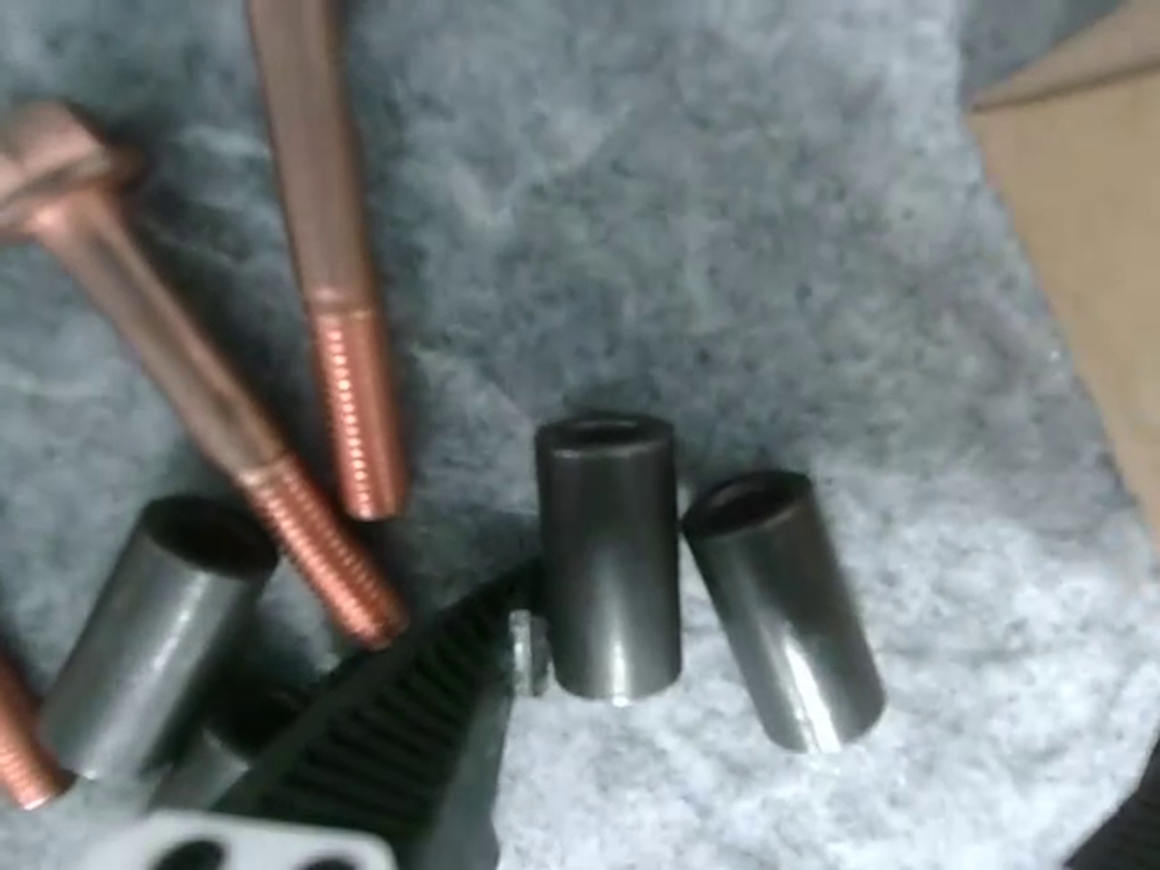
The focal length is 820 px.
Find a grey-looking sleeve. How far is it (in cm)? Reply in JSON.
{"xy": [160, 635], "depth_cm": 9.3}
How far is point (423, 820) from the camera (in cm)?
8.0
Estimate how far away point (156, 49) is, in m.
0.082
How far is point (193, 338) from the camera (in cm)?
8.6
